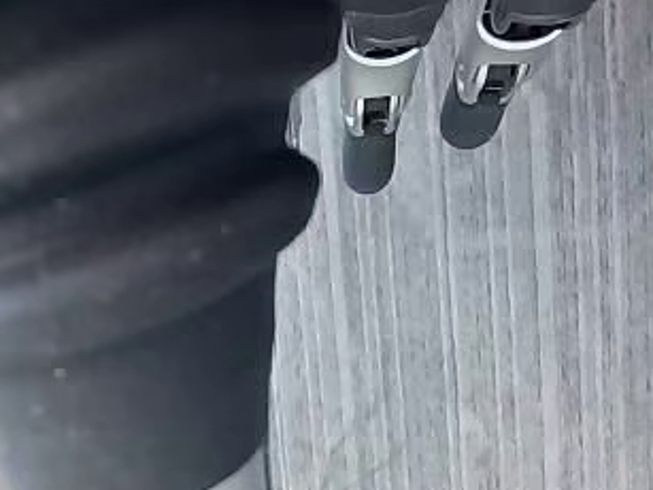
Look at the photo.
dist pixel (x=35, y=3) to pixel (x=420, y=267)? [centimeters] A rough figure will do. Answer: They're about 58cm apart.
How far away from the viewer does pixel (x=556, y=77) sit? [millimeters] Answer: About 578mm from the camera.
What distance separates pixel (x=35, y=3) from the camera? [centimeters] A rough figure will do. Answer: Roughly 5cm.
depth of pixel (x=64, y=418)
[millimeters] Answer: Pixel (x=64, y=418) sits about 56mm away.
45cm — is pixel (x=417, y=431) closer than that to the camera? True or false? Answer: false
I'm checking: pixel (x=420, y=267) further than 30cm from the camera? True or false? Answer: true
